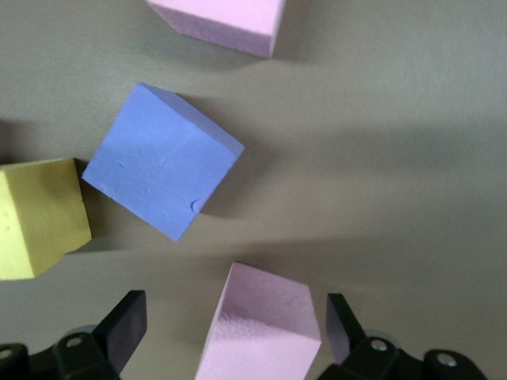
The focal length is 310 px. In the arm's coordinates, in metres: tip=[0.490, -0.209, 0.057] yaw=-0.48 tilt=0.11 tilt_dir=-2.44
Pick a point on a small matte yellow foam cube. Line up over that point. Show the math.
Small matte yellow foam cube: pixel (44, 226)
Where the gripper would land: (243, 274)
Offset right in the picture: about -0.117 m
Offset up in the picture: about 0.039 m
Picture right, in the arm's axes = (cos(yaw), sin(yaw)) = (cos(-0.48), sin(-0.48)) = (0.887, -0.462)
Picture up, in the arm's axes = (-sin(yaw), cos(yaw)) = (0.462, 0.887)
Move = offset right * picture right + offset up * picture up = -0.117 * (0.887, -0.462) + 0.039 * (0.462, 0.887) = (-0.086, 0.089) m
Target = tip + move = (0.490, -0.209) + (-0.086, 0.089) = (0.404, -0.120) m
Length of the move = sqrt((-0.086)^2 + 0.089^2) = 0.124 m
Lined up before the move (within 0.02 m)? 0.124 >= 0.02, so no
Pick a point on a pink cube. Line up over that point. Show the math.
Pink cube: pixel (263, 336)
Where the gripper would land: (243, 274)
Offset right in the picture: about 0.014 m
Offset up in the picture: about -0.019 m
Picture right, in the arm's axes = (cos(yaw), sin(yaw)) = (cos(-0.48), sin(-0.48)) = (0.887, -0.462)
Picture up, in the arm's axes = (-sin(yaw), cos(yaw)) = (0.462, 0.887)
Move = offset right * picture right + offset up * picture up = 0.014 * (0.887, -0.462) + (-0.019) * (0.462, 0.887) = (0.004, -0.023) m
Target = tip + move = (0.490, -0.209) + (0.004, -0.023) = (0.494, -0.232) m
Length of the move = sqrt(0.004^2 + (-0.023)^2) = 0.023 m
Lined up before the move (within 0.02 m)? 0.023 >= 0.02, so no
